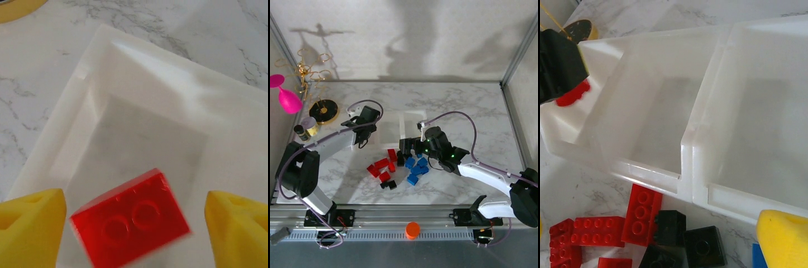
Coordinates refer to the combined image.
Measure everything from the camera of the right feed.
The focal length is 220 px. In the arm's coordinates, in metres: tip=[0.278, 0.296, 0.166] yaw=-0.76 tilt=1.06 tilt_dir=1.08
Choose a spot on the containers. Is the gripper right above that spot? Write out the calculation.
Containers: pixel (692, 162)
Going straight down, the gripper lands at: (713, 249)
Error right in the image ≈ 0.001 m
Error up in the image ≈ 0.063 m
Image right, in the arm's axes = (cos(yaw), sin(yaw)) = (cos(-0.76), sin(-0.76)) = (0.725, -0.689)
Image up, in the arm's axes = (-sin(yaw), cos(yaw)) = (0.689, 0.725)
Move = error right · image right + error up · image up = 0.001 · (0.725, -0.689) + 0.063 · (0.689, 0.725) = (0.044, 0.045) m
New position = tip + move = (0.278, 0.296) + (0.044, 0.045) = (0.322, 0.341) m
Distance to move = √(0.044² + 0.045²) = 0.063 m
Lined up (within 0.02 m)? 0.063 ≥ 0.02, so no
